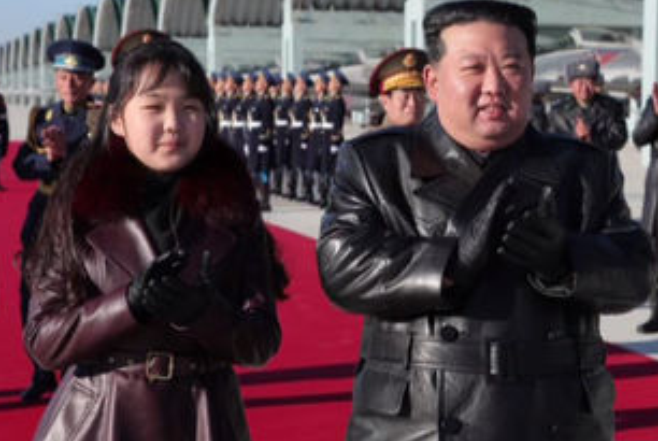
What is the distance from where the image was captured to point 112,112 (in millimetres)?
3210

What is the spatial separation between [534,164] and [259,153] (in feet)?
58.1

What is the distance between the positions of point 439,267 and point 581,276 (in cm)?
26

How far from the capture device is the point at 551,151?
2.88 meters

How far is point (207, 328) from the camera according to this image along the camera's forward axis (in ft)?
9.68

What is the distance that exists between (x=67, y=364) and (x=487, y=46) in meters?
1.10

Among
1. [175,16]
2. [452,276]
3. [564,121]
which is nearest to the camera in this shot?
[452,276]

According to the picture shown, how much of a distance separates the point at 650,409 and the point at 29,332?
499 centimetres

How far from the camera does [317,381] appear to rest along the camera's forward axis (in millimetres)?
8238

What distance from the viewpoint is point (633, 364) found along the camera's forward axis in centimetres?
875

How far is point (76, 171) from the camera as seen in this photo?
321cm

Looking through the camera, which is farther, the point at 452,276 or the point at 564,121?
the point at 564,121

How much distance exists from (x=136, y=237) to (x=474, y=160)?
0.75 m

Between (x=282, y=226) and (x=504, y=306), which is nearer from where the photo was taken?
(x=504, y=306)

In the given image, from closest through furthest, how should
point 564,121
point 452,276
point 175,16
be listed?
point 452,276 → point 564,121 → point 175,16

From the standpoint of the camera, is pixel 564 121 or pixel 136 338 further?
pixel 564 121

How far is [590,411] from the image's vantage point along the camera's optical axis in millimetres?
2798

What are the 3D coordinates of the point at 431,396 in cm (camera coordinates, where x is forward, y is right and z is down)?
(279, 20, 34)

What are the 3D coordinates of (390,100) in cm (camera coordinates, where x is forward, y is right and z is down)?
(814, 34, -67)

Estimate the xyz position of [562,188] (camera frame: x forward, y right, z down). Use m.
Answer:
(2.84, 0.46, -0.06)

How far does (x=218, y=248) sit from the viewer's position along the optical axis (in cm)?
310

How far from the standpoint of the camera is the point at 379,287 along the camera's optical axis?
2741mm

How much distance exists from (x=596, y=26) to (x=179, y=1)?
36.0m
